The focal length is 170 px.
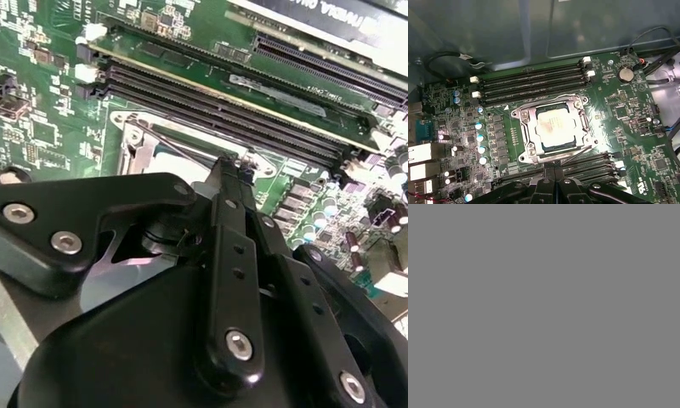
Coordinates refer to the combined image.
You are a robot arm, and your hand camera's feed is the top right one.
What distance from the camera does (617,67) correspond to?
0.788 feet

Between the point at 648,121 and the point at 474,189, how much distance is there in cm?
22.7

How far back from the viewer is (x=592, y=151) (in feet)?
0.688

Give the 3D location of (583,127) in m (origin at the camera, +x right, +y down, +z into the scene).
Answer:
(0.050, 0.030, 0.212)

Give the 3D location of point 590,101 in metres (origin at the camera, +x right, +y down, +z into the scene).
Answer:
(0.063, -0.004, 0.226)

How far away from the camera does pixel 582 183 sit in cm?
19.7

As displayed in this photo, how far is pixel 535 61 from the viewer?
230 mm

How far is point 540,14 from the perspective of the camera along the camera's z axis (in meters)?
0.150

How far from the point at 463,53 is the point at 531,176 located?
0.523 feet

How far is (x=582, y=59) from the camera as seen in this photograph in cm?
22.5

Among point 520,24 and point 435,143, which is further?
point 435,143

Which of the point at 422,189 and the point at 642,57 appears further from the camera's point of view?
the point at 642,57

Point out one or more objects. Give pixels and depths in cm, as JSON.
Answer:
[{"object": "cpu cover", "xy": [525, 129], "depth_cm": 20.9}]

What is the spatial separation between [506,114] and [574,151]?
0.316 feet

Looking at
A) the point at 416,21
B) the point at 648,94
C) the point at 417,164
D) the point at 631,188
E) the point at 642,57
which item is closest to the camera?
the point at 416,21

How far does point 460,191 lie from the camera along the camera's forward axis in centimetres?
19.2

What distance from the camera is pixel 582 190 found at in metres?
0.101

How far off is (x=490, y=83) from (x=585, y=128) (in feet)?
0.447
